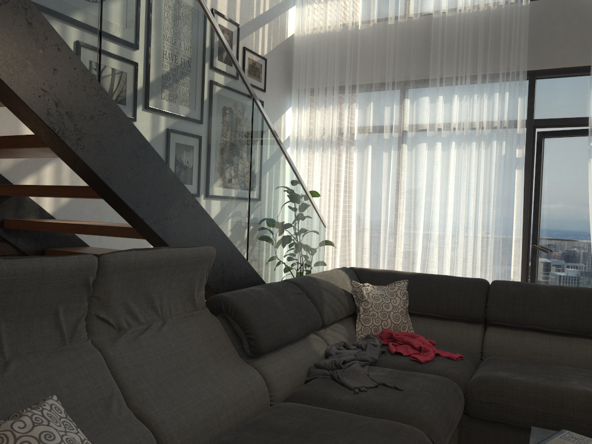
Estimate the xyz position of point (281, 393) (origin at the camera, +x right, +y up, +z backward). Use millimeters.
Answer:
(-62, -726, -2170)

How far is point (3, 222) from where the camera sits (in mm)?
2761

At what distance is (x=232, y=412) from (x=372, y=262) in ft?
11.3

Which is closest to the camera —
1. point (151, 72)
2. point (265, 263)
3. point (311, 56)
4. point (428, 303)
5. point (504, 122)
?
point (151, 72)

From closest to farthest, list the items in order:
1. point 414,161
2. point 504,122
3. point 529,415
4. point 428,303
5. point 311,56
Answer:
1. point 529,415
2. point 428,303
3. point 504,122
4. point 414,161
5. point 311,56

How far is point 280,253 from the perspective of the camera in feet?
10.3

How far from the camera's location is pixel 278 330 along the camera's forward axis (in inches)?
91.0

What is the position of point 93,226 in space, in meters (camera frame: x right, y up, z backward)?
(-0.97, -0.02, -2.45)

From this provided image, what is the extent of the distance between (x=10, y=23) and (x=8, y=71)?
0.14 meters

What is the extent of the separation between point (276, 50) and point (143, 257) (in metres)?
3.97

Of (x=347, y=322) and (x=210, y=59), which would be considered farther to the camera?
(x=347, y=322)

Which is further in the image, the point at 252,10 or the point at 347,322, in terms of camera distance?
the point at 252,10

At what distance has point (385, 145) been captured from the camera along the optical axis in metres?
5.00

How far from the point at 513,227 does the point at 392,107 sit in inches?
64.2

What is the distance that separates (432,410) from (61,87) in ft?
5.78

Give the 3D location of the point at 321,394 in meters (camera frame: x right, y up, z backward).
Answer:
(0.11, -0.71, -2.10)

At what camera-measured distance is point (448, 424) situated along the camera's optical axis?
6.57 feet

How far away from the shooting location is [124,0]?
1.95 m

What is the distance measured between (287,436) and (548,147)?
13.7 ft

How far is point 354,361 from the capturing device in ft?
7.98

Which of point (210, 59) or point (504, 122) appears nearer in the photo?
point (210, 59)

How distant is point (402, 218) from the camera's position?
195 inches

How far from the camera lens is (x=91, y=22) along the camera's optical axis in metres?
1.82
